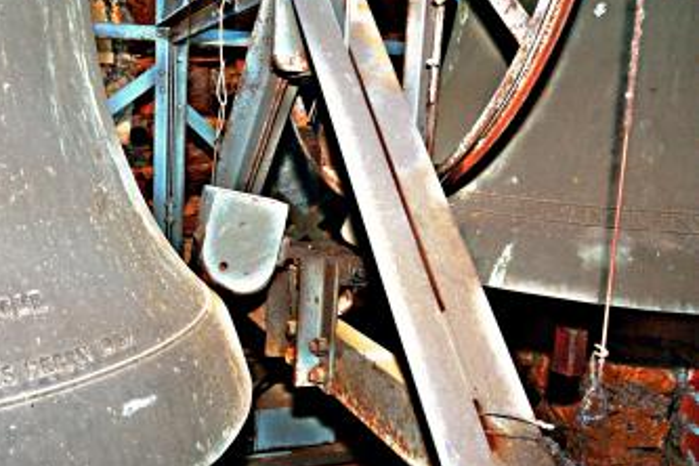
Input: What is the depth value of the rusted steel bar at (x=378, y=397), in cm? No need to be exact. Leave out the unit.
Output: 173
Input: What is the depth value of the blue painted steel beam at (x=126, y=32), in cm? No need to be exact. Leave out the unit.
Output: 353
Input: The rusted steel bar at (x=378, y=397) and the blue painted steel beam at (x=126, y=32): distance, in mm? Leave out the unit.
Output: 2163
